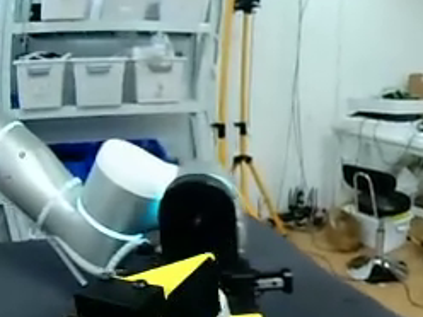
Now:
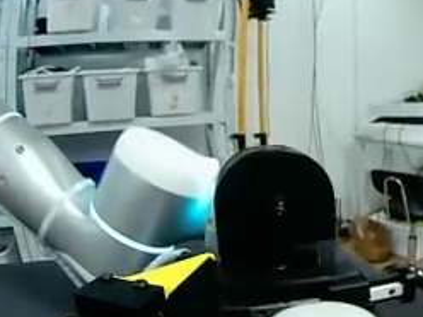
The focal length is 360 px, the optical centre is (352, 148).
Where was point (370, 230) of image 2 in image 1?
[342, 221]
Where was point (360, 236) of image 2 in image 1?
[332, 226]
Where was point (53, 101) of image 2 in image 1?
[45, 86]
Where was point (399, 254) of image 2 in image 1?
[368, 246]
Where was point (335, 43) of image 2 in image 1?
[319, 36]
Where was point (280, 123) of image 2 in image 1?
[260, 113]
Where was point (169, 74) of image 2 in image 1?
[155, 64]
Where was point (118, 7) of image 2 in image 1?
out of view
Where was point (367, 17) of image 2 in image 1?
[353, 12]
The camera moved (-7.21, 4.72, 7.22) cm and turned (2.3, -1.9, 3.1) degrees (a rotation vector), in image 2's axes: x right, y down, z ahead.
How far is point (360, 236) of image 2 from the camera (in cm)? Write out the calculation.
Same point in image 1: (332, 226)
Lens distortion: small
With the camera's turn undone = (332, 226) rotated by (-2.3, 1.9, -3.1) degrees = (348, 242)
Disparity in x = 348 − 360 = -12 px
Pixels from centre = 348 − 352 = -4 px
Depth = (focal length × move right − pixels from centre × move ahead) ÷ disparity = (360 × (-7.21) − (-4) × 7.22) ÷ (-12) = (-2595.6 − (-28.88)) ÷ (-12) = -2566.72 ÷ (-12) = 213.9 cm
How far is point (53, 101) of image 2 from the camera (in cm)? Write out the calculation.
Same point in image 1: (45, 86)
Lens distortion: too large to triangulate
Depth ≈ 117.6 cm
